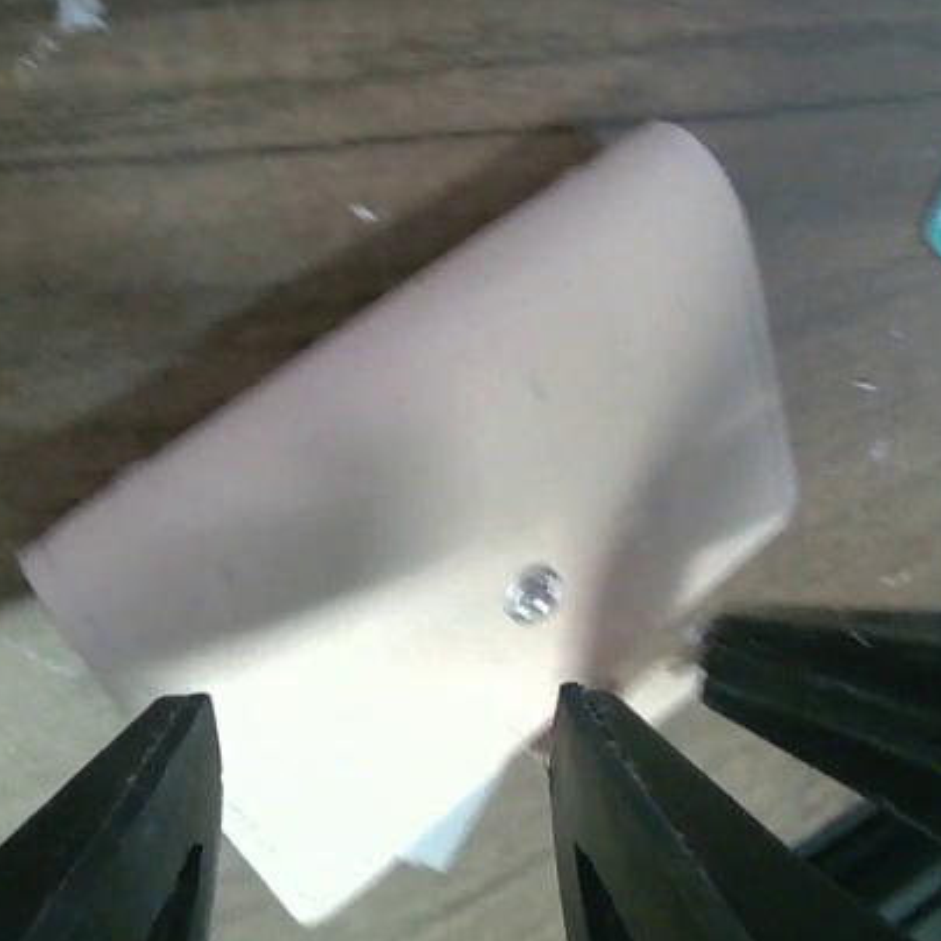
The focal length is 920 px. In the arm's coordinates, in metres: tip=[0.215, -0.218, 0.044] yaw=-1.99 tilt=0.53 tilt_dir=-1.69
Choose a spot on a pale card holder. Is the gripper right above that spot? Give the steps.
Pale card holder: at (453, 515)
Going straight down, the gripper lands at: (308, 659)
Error right in the picture ≈ 0.020 m
Error up in the picture ≈ 0.014 m
Picture right, in the arm's axes = (cos(yaw), sin(yaw)) = (cos(-1.99), sin(-1.99)) = (-0.407, -0.913)
Picture up, in the arm's axes = (-sin(yaw), cos(yaw)) = (0.913, -0.407)
Move = error right · picture right + error up · picture up = 0.020 · (-0.407, -0.913) + 0.014 · (0.913, -0.407) = (0.005, -0.024) m
Target = tip + move = (0.215, -0.218) + (0.005, -0.024) = (0.220, -0.242) m
Length of the move = √(0.005² + (-0.024)²) = 0.025 m
Lined up (within 0.02 m)? 0.025 ≥ 0.02, so no
